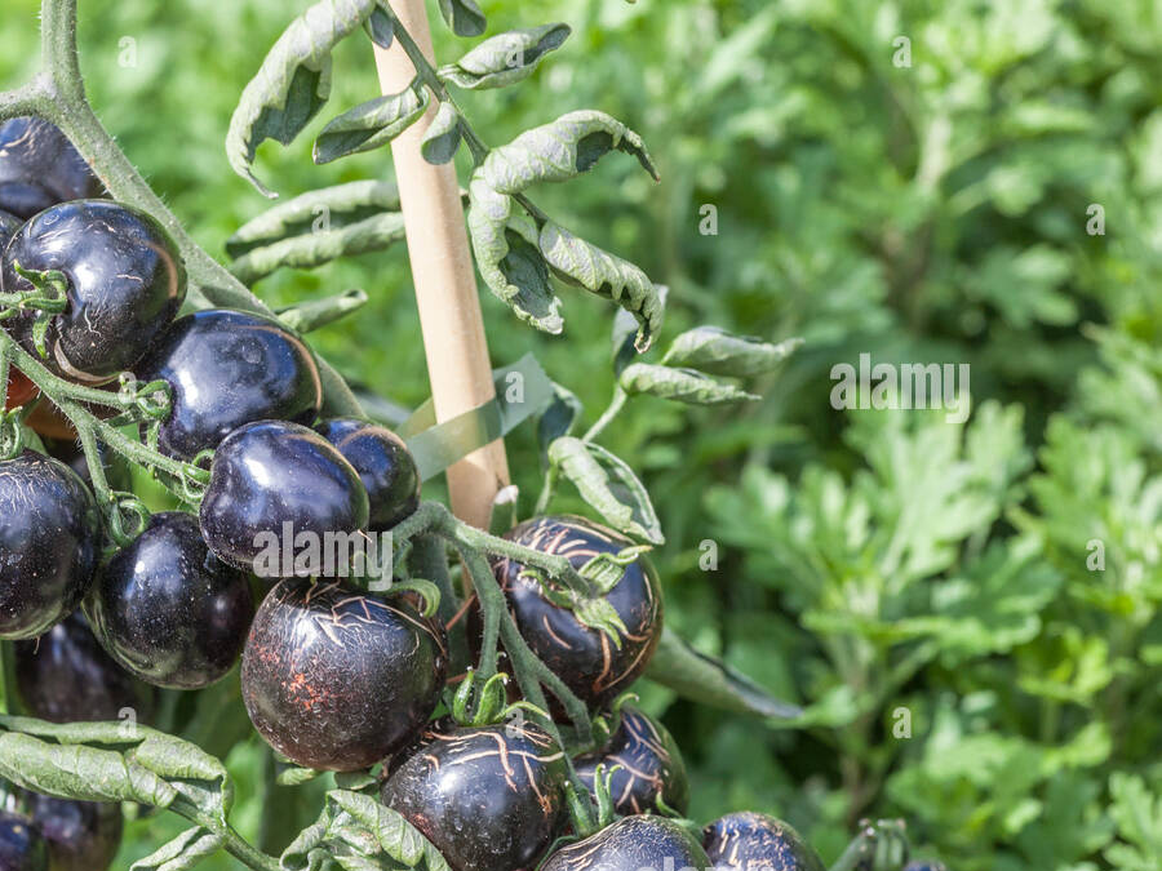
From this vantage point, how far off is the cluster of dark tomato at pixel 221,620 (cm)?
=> ~51.5 cm
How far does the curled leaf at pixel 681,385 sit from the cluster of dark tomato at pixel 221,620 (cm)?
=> ~12.1 cm
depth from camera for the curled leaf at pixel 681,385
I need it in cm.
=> ~54.6 cm
